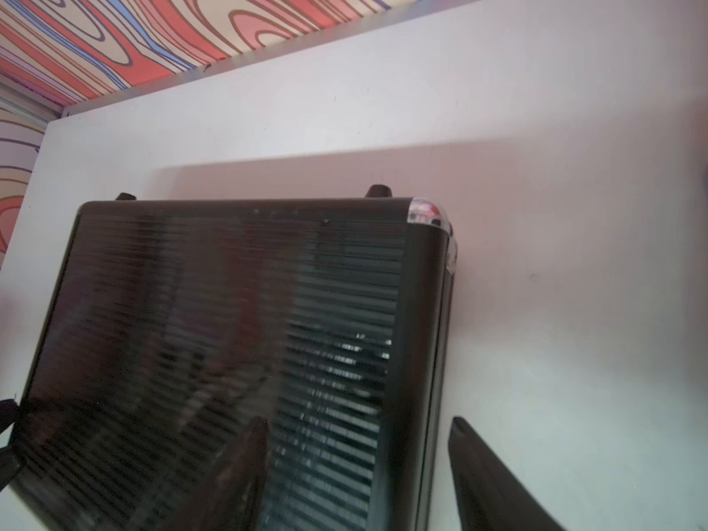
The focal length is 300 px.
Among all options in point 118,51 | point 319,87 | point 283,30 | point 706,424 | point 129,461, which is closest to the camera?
point 706,424

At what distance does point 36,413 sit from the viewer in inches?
8.27

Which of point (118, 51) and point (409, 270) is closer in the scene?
point (409, 270)

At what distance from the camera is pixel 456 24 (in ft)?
0.699

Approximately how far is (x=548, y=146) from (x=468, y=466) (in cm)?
16.5

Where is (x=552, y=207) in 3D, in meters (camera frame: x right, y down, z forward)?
(0.109, -0.029, 0.161)

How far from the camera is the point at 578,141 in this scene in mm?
163

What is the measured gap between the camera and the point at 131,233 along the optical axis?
0.210 m

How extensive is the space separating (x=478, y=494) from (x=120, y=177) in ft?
1.477

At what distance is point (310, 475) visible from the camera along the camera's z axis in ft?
0.403

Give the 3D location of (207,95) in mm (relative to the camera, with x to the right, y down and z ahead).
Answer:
(-159, -172, 325)

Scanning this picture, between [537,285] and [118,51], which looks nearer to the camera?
[537,285]

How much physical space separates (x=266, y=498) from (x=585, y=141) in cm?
23.0

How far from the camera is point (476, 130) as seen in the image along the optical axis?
188 millimetres

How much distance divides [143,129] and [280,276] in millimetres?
343

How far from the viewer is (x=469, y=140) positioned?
0.619 ft

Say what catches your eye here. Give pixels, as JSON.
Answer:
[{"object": "mirror-bright corner cap", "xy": [423, 212]}]

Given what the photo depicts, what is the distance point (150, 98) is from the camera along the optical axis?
377mm
